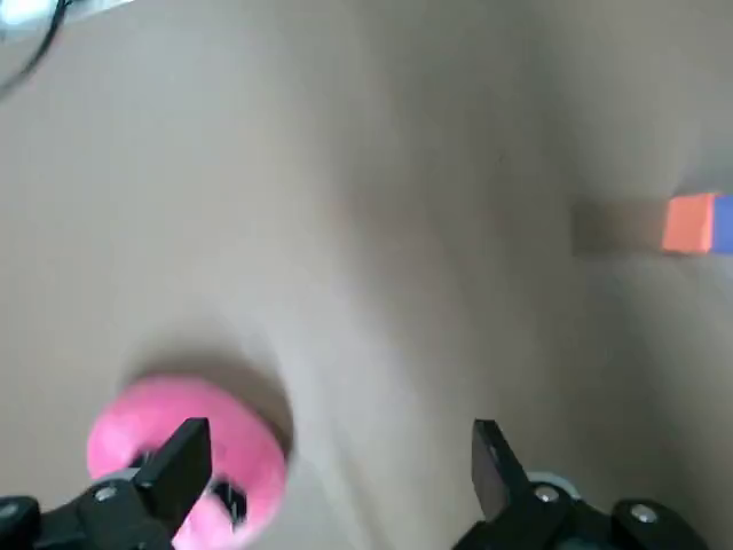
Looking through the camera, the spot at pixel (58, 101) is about 0.443 m away.
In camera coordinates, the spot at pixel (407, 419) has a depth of 0.478 m.
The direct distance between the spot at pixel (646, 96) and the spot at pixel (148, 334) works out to 0.558 m.
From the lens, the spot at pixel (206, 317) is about 0.469 m away.
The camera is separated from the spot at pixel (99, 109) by 0.443 m.
